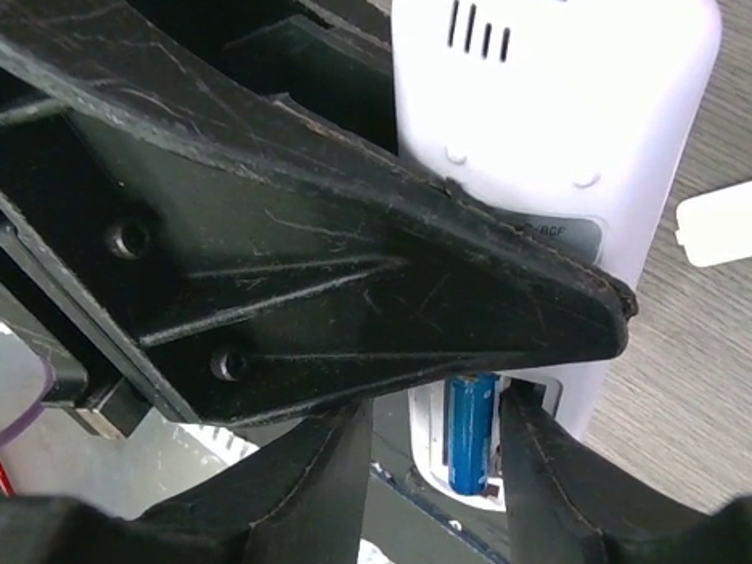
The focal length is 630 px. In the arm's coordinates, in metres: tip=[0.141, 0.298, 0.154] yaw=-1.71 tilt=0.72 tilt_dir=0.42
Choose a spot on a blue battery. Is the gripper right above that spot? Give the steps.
Blue battery: at (470, 394)
Spot straight below the gripper: (573, 284)
Error right in the picture: about 0.013 m (as if seen from straight overhead; perspective puts the point's pixel left of the landing spot)
Error up in the picture: about 0.008 m (as if seen from straight overhead; perspective puts the point's pixel below the landing spot)
Picture right, in the arm's axes = (cos(yaw), sin(yaw)) = (cos(-1.71), sin(-1.71)) = (-0.139, -0.990)
Picture up, in the arm's axes = (-sin(yaw), cos(yaw)) = (0.990, -0.139)
Move = error right * picture right + error up * picture up = 0.013 * (-0.139, -0.990) + 0.008 * (0.990, -0.139) = (0.006, -0.014) m
Goal = tip + move = (0.141, 0.298) + (0.006, -0.014) = (0.147, 0.284) m
Length of the move = sqrt(0.006^2 + (-0.014)^2) = 0.015 m
Lined up (within 0.02 m)? 0.015 < 0.02, so yes
